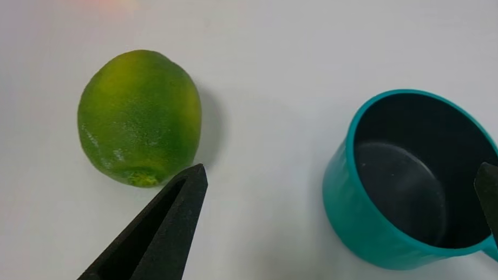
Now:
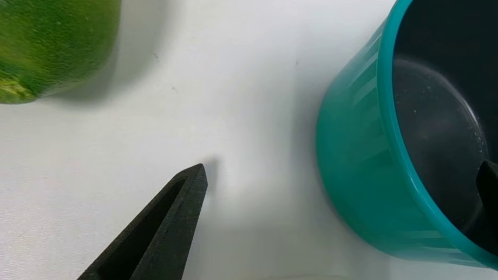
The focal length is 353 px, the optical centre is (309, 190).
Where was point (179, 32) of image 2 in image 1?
[227, 146]
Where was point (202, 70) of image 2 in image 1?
[240, 166]
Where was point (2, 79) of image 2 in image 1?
[148, 176]
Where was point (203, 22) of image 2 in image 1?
[241, 139]
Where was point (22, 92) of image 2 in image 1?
[154, 181]
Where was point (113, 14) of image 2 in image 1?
[196, 142]
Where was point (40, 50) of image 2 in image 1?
[166, 162]
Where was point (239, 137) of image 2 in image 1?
[262, 205]
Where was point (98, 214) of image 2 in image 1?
hidden
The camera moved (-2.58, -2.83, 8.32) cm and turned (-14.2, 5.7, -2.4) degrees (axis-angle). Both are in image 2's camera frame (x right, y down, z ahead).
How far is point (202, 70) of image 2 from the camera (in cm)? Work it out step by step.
Match in image 1: (240, 166)
Lens distortion: small
Without the rotation = (240, 166) rotated by (14.2, -5.7, 2.4) degrees = (201, 69)
Parallax in x = 201 - 202 = -1 px, too small to triangulate
Estimated depth: about 14.9 cm
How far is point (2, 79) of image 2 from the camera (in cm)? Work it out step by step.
Match in image 1: (148, 176)
Lens distortion: small
Without the rotation = (148, 176) rotated by (14.2, -5.7, 2.4) degrees = (97, 74)
Parallax in x = 97 - 2 = 95 px
Pixels from centre = 97 - 309 = -212 px
Depth = (focal length * move right - pixels from centre * move ahead) / parallax = (353 * (-2.58) - (-212) * 8.32) / 95 = (-910.74 - (-1763.84)) / 95 = 853.1 / 95 = 9.0 cm
